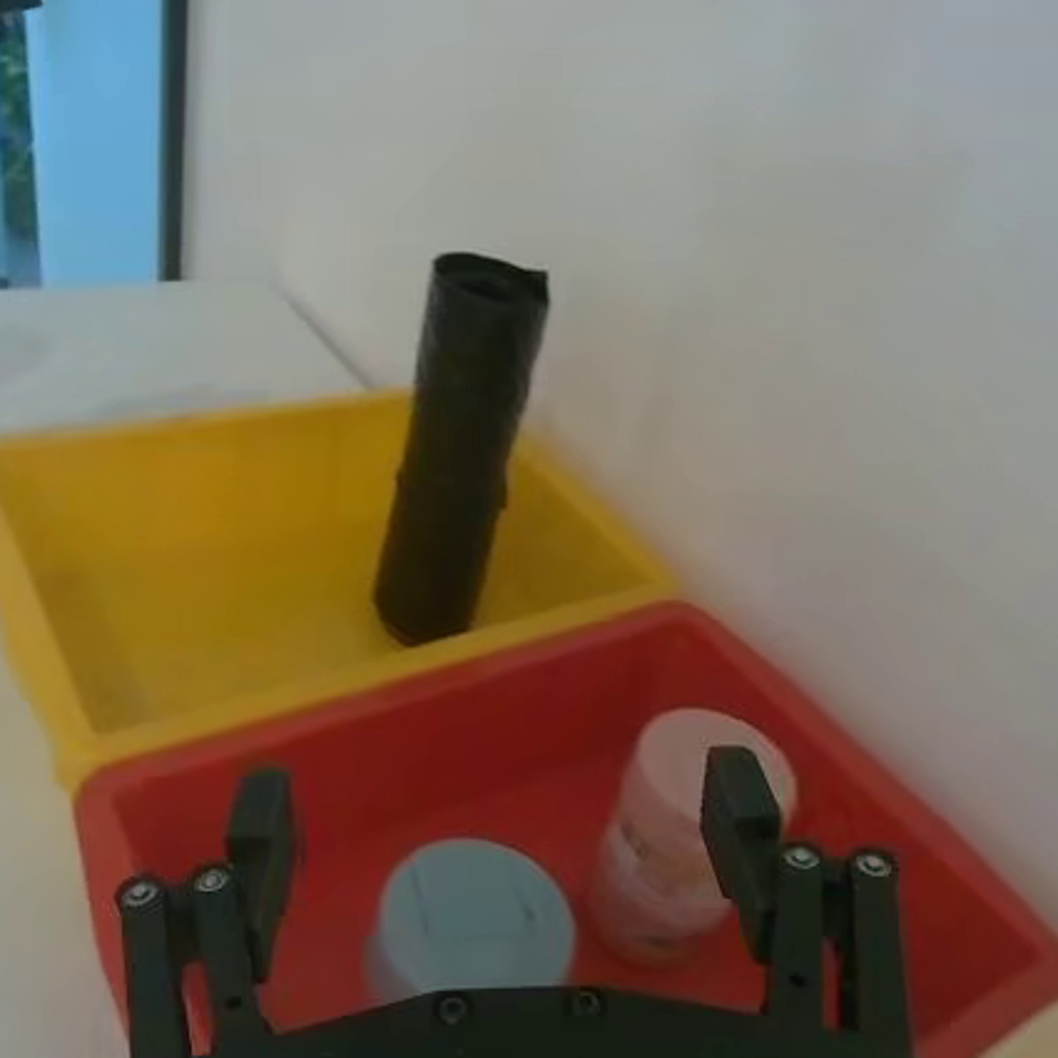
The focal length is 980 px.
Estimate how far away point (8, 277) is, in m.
2.06
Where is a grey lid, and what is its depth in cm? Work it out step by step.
Position in the image: (474, 914)
Opposite edges: (377, 924), (565, 906)
Size in pixels = √((565 − 377)² + (924 − 906)²) = 189 px
Physical size ≈ 4.8 cm
Distance from the camera = focal length × physical size / size in pixels = 980 × 4.8 / 189 = 24.9 cm
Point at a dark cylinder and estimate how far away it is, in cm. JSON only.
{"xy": [486, 302], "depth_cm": 34.0}
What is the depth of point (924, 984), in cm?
31.1
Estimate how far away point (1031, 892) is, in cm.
31.1
